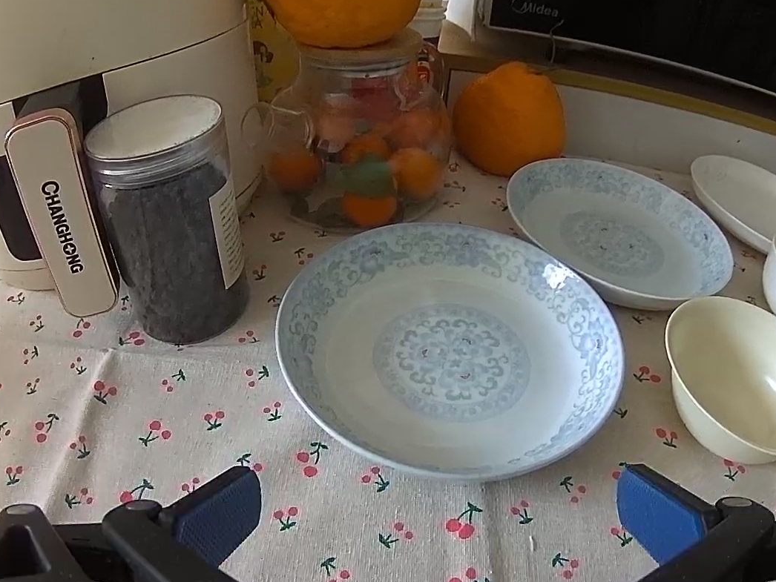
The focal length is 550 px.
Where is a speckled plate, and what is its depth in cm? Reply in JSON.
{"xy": [449, 351], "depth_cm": 30.0}
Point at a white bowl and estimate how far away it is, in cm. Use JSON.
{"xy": [754, 391], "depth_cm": 30.5}
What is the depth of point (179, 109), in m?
0.240
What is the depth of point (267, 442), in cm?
24.8
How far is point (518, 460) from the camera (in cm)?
24.8
